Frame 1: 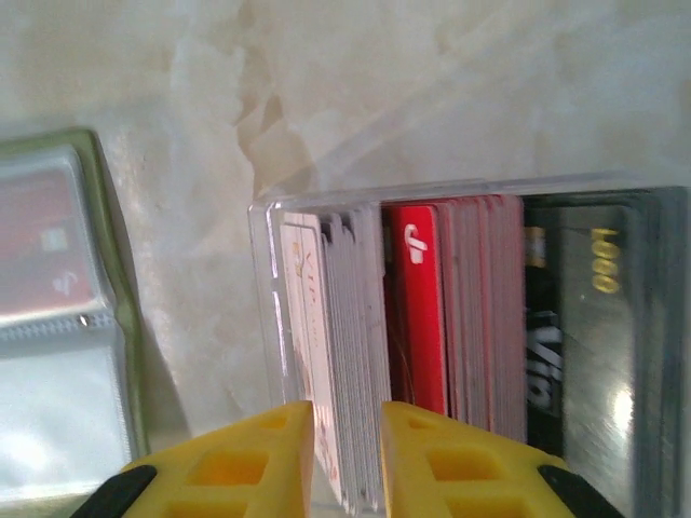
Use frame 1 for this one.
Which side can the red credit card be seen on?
left
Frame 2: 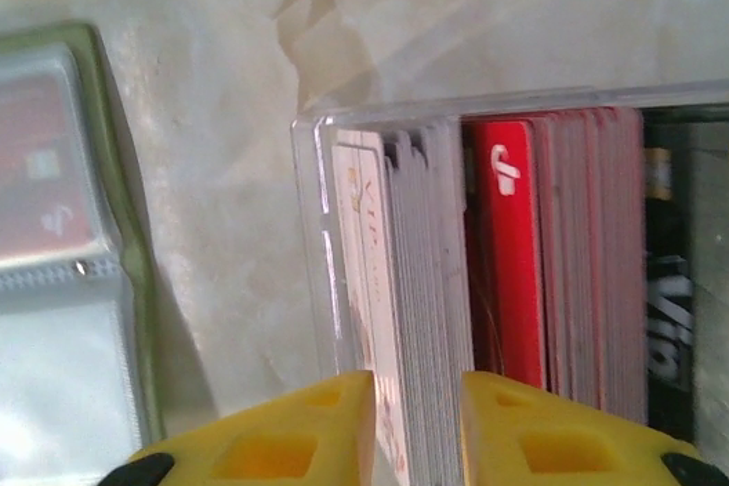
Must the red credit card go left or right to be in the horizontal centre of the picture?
right
